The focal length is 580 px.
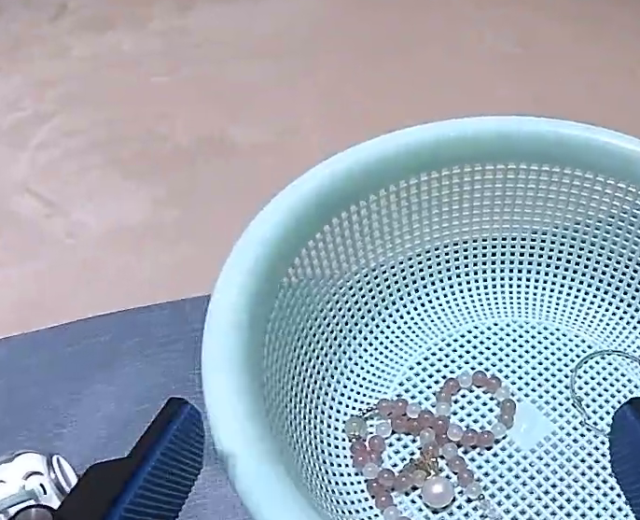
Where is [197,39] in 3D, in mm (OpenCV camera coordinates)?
(-122, -208, 511)

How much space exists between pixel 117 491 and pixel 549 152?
20.4 cm

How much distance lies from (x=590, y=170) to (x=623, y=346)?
78mm

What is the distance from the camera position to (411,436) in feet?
0.673

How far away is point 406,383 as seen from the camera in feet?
0.727

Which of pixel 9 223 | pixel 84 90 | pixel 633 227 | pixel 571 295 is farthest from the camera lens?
pixel 84 90

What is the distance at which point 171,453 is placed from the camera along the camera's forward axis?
99mm

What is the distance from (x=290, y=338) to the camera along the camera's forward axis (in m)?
0.194

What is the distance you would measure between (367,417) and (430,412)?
0.082 ft

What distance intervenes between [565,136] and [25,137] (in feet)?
1.299

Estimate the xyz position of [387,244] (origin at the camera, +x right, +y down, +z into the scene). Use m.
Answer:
(0.027, -0.006, 0.230)

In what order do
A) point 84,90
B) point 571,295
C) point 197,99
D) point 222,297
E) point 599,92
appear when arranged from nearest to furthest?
point 222,297, point 571,295, point 599,92, point 197,99, point 84,90

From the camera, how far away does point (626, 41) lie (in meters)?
0.438

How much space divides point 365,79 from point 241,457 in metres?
0.338

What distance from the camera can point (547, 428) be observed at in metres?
0.198

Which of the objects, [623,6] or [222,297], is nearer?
[222,297]

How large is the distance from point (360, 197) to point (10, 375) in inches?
7.28

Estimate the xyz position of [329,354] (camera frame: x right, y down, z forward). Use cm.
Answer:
(0.3, 3.6, 21.9)

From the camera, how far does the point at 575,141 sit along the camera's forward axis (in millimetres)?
214

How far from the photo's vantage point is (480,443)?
19.7 cm

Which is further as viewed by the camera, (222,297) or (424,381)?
(424,381)

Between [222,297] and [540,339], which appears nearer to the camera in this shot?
[222,297]

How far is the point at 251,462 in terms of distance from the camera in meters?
0.126
